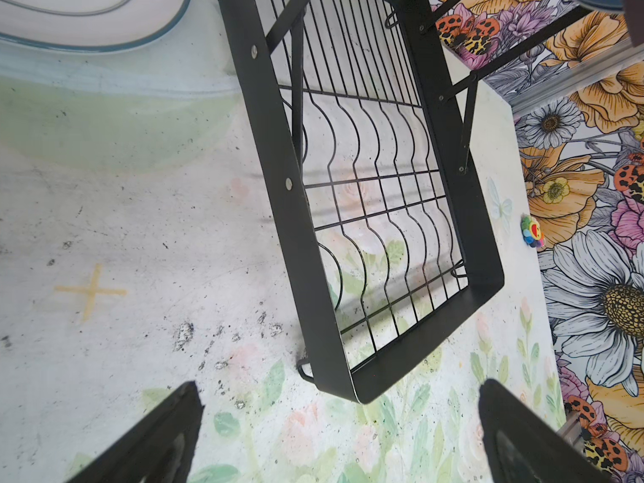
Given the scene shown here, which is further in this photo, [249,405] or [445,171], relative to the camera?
[445,171]

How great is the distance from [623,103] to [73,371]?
97.6cm

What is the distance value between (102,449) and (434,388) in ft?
1.060

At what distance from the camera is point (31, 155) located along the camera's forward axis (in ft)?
0.590

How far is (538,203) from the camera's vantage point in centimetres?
70.5

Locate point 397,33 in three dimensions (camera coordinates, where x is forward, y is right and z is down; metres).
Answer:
(0.407, 0.112, -0.287)

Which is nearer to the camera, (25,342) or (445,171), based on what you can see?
(25,342)

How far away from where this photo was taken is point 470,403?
38.7 centimetres

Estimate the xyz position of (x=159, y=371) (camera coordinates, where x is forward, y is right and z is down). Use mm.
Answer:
(197, -106, 80)

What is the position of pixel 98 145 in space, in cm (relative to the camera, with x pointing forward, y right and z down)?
(19.8, -14.7, -6.0)

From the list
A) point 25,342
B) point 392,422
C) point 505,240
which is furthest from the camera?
point 505,240

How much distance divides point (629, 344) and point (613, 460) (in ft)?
0.761

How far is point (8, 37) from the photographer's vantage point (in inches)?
7.17

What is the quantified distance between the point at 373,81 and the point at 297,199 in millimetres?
239

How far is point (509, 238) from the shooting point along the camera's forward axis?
55.2cm

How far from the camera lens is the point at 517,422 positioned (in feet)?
0.244

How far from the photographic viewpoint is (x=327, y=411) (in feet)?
0.855

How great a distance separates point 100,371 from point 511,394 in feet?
0.706

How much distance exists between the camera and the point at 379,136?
33.8cm

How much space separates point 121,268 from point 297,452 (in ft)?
0.616

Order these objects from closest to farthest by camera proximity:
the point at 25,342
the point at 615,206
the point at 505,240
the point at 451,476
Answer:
the point at 25,342, the point at 451,476, the point at 505,240, the point at 615,206

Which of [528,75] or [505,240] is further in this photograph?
[528,75]

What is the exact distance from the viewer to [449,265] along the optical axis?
1.304 ft
